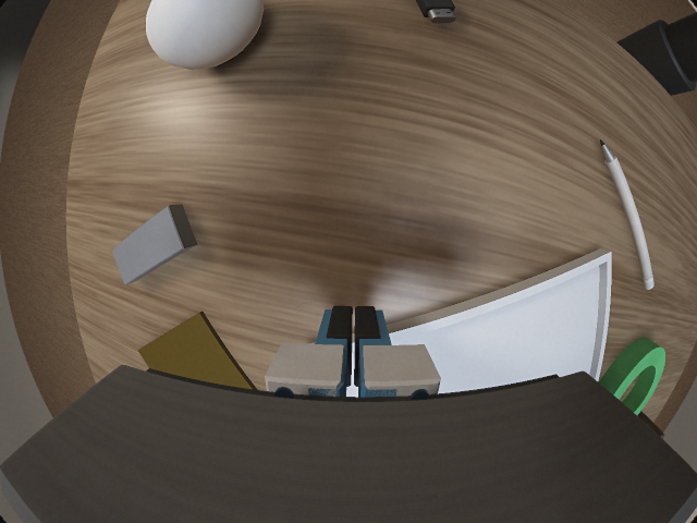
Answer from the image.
What's the distance from my viewpoint to the marker located at (630, 215), in cm? Round it.
Answer: 12
what depth is the plug located at (438, 10) at
(in cm) Round it.
Answer: 10
distance from pixel (518, 288) to the tile located at (195, 354), in cm? Round it.
Answer: 22
What distance is the block located at (154, 243) from the camera at, in cm? Round it.
Answer: 13
Tell me the distance from the camera to the tile located at (195, 354). (in cm) Round it.
Answer: 16
